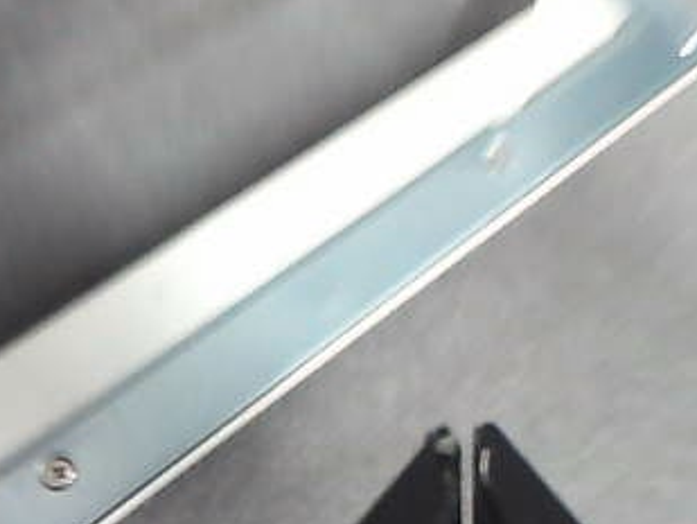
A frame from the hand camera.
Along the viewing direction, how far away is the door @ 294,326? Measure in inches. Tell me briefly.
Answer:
8.9 inches, roughly.
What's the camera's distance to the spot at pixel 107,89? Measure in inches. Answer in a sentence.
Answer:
The camera is 11.1 inches from the spot at pixel 107,89.
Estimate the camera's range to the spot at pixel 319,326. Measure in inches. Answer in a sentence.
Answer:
The spot at pixel 319,326 sits about 8.9 inches away.
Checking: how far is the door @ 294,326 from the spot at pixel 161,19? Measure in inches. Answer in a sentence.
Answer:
It's about 4.5 inches.
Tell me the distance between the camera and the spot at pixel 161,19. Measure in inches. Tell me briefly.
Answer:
Close to 11.5 inches.
